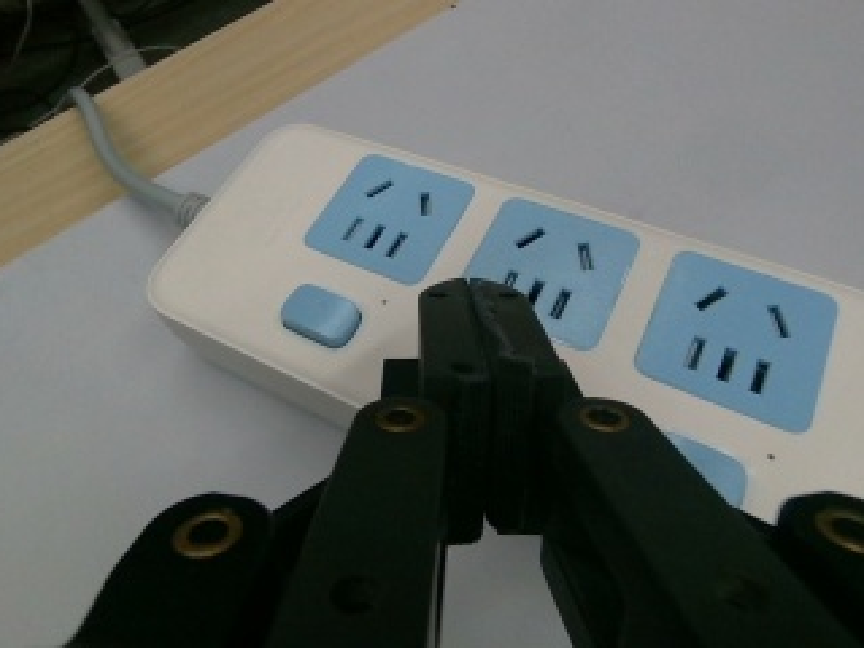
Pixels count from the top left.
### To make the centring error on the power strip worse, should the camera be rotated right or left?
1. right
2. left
1. right

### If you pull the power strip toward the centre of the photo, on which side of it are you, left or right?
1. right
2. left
1. right

